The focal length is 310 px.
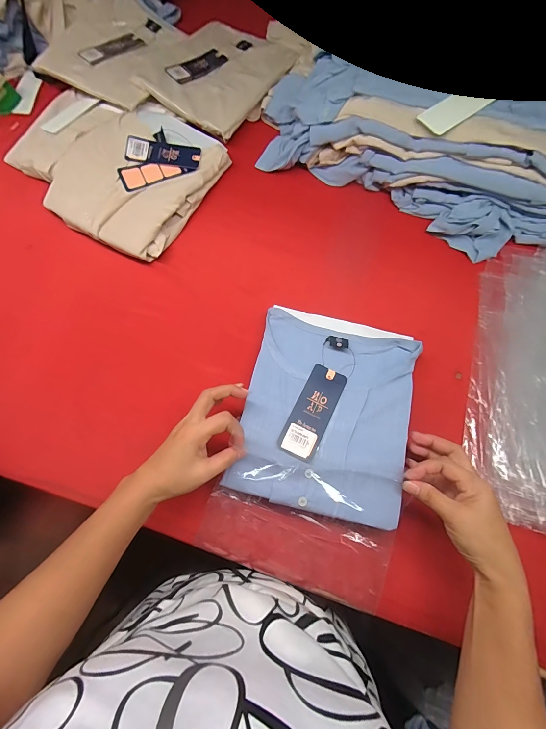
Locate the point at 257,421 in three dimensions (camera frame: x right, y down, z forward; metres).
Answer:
(-0.019, 0.071, 0.387)

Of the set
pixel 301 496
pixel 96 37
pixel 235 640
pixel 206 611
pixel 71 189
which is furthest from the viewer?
pixel 96 37

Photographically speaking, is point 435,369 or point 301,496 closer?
point 301,496

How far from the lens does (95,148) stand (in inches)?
21.09

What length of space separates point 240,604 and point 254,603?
0.040 ft

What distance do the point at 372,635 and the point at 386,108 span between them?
1.166 meters

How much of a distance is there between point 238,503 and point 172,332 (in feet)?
0.908

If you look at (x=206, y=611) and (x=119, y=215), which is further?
(x=119, y=215)

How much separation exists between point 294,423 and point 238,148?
50.7cm

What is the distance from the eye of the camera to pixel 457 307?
18.80 inches

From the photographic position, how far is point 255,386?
0.406 metres

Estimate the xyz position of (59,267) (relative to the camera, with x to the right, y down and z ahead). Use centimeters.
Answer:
(-33.8, -15.4, 49.5)

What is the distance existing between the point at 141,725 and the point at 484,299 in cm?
58.0

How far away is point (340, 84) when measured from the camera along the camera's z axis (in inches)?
19.00

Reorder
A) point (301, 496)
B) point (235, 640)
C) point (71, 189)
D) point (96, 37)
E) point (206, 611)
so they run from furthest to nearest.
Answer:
point (96, 37) → point (71, 189) → point (301, 496) → point (206, 611) → point (235, 640)

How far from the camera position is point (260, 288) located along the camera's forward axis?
0.511 m

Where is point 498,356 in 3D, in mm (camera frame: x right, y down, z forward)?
(325, -12, 450)

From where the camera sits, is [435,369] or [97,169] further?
[97,169]

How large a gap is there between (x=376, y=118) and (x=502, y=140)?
17.9cm

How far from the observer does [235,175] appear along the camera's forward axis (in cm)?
55.3

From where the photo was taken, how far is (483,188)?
0.483 meters

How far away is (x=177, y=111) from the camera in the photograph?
57.3 cm

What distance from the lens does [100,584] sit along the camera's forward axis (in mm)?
300
